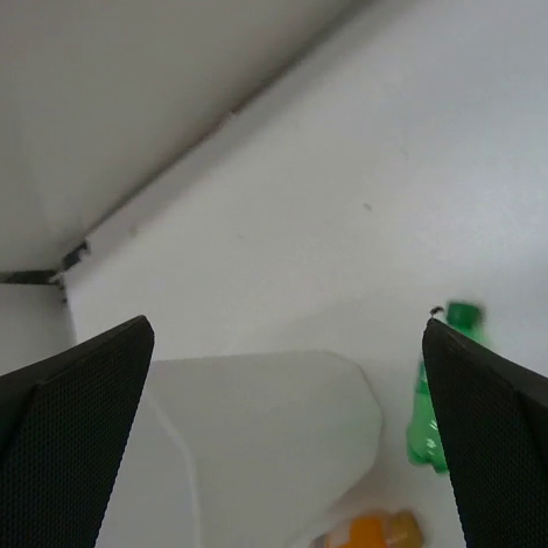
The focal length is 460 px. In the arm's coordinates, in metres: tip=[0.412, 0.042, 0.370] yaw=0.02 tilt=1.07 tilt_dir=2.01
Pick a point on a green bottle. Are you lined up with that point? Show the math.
Green bottle: at (464, 317)
Spot straight below the gripper: (524, 306)
Offset right in the picture ≈ -0.047 m
Offset up in the picture ≈ -0.011 m
Picture right, in the arm's axes = (cos(yaw), sin(yaw)) = (cos(0.02), sin(0.02)) = (1.000, 0.020)
Picture up, in the arm's axes = (-sin(yaw), cos(yaw)) = (-0.020, 1.000)
Move = offset right × picture right + offset up × picture up = -0.047 × (1.000, 0.020) + (-0.011) × (-0.020, 1.000) = (-0.047, -0.012) m
Goal = tip + move = (0.412, 0.042) + (-0.047, -0.012) = (0.365, 0.030) m
Distance to move = √((-0.047)² + (-0.012)²) = 0.049 m
Lined up (within 0.02 m)? 0.049 ≥ 0.02, so no
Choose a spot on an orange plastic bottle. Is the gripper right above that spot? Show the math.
Orange plastic bottle: at (377, 529)
Spot straight below the gripper: (524, 306)
Offset right in the picture ≈ -0.140 m
Offset up in the picture ≈ -0.238 m
Picture right, in the arm's axes = (cos(yaw), sin(yaw)) = (cos(0.02), sin(0.02)) = (1.000, 0.020)
Picture up, in the arm's axes = (-sin(yaw), cos(yaw)) = (-0.020, 1.000)
Move = offset right × picture right + offset up × picture up = -0.140 × (1.000, 0.020) + (-0.238) × (-0.020, 1.000) = (-0.135, -0.241) m
Goal = tip + move = (0.412, 0.042) + (-0.135, -0.241) = (0.277, -0.199) m
Distance to move = √((-0.135)² + (-0.241)²) = 0.276 m
Lined up (within 0.02 m)? 0.276 ≥ 0.02, so no
